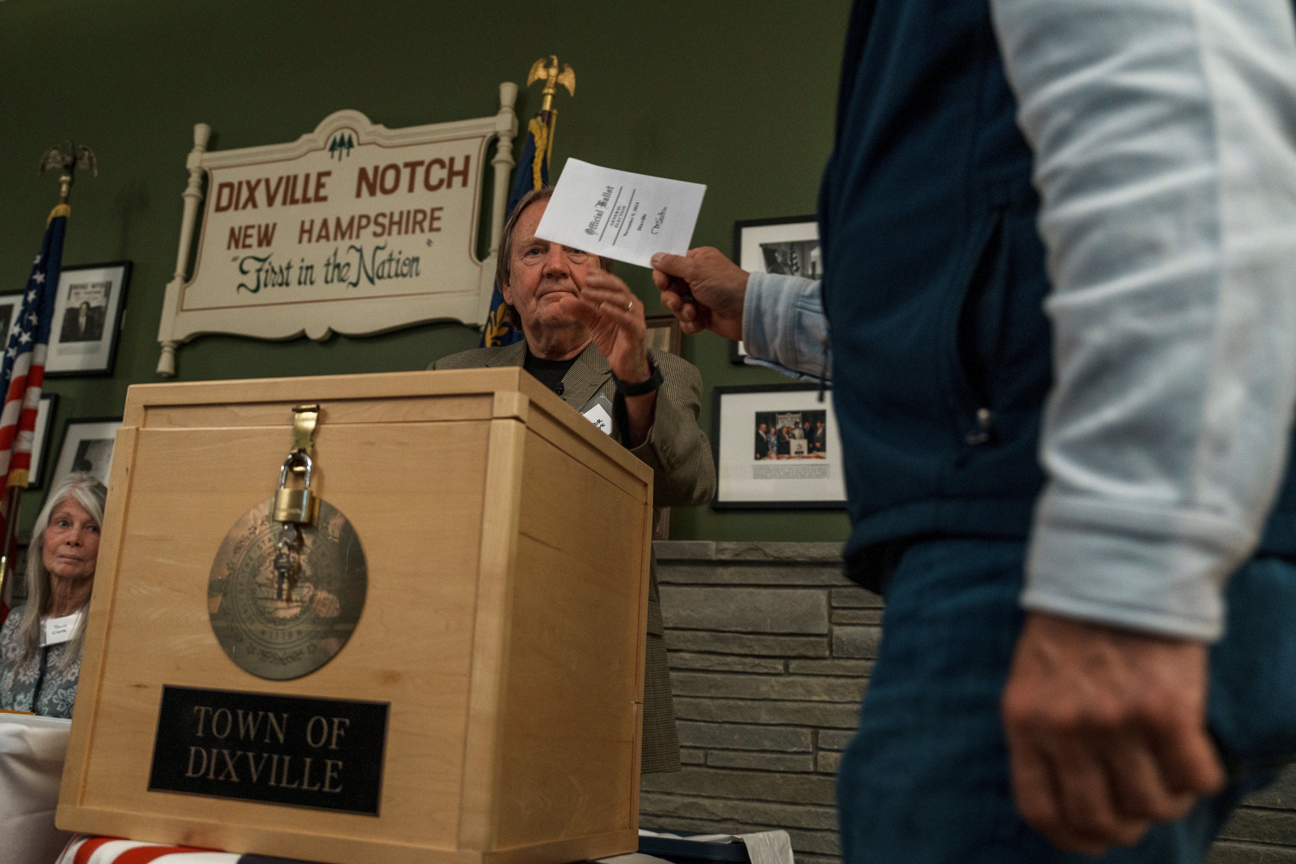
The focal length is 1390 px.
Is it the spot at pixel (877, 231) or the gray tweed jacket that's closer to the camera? spot at pixel (877, 231)
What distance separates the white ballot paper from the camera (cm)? 146.7
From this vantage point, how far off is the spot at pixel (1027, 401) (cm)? 100.0
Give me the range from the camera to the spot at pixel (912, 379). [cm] 103.8
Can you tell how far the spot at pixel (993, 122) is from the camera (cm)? 104.2
